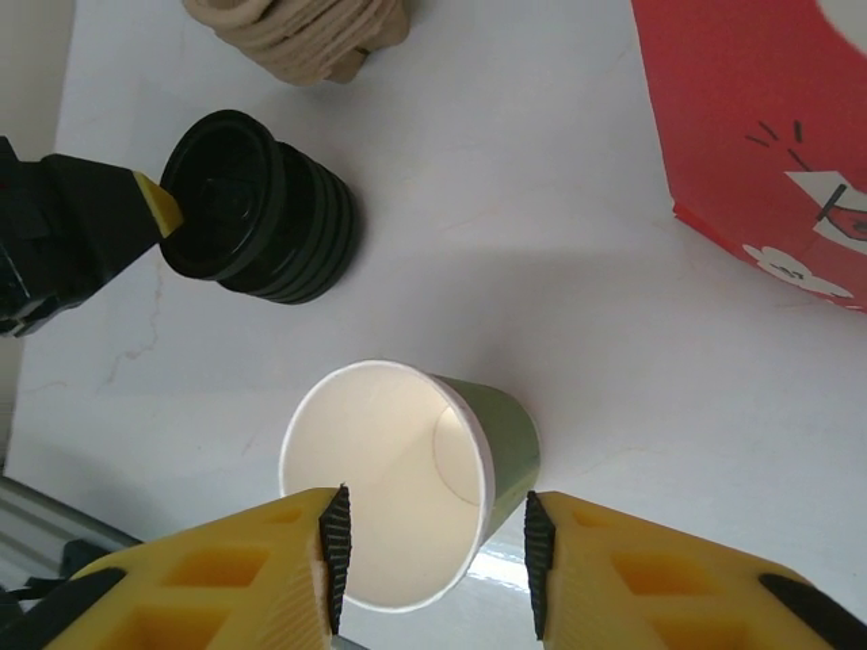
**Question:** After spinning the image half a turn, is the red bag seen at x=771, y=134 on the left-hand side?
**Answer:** Yes

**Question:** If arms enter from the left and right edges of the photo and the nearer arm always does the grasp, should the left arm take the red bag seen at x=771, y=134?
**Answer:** No

